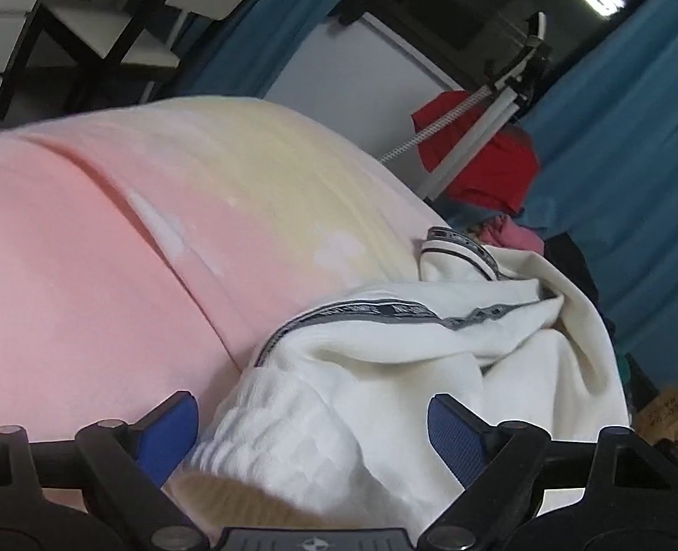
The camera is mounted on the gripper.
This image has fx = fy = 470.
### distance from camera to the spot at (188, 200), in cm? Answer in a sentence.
The camera is separated from the spot at (188, 200) by 30.1 cm.

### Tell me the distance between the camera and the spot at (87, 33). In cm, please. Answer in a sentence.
Looking through the camera, the spot at (87, 33) is about 102.1 cm away.

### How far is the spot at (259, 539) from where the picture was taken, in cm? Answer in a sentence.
From where the picture was taken, the spot at (259, 539) is about 6.0 cm away.

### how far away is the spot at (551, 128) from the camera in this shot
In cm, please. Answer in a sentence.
From where the picture was taken, the spot at (551, 128) is about 151.3 cm away.

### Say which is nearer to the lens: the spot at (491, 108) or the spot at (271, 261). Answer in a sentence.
Of the spot at (491, 108) and the spot at (271, 261), nearest the camera position is the spot at (271, 261).

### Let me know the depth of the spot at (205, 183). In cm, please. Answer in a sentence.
The image puts the spot at (205, 183) at a depth of 33.6 cm.

